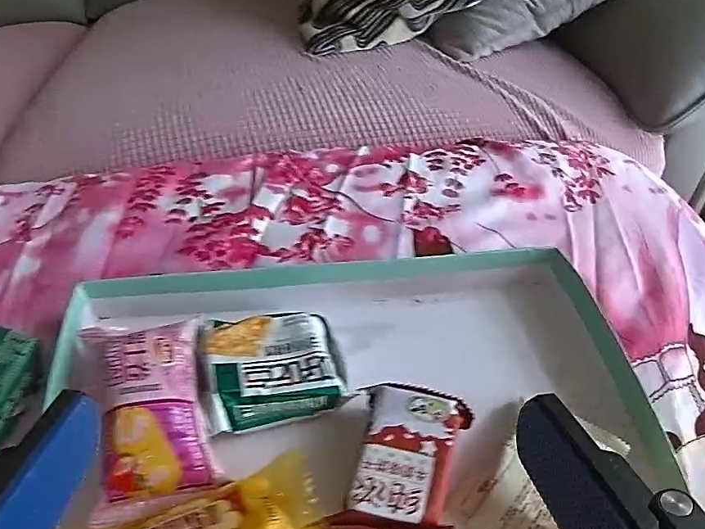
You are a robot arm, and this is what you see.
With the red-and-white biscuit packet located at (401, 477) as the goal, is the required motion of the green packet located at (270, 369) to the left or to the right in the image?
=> Right.
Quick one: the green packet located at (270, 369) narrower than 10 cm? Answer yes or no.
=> Yes.
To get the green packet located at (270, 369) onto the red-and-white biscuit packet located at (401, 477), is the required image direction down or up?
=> Down.
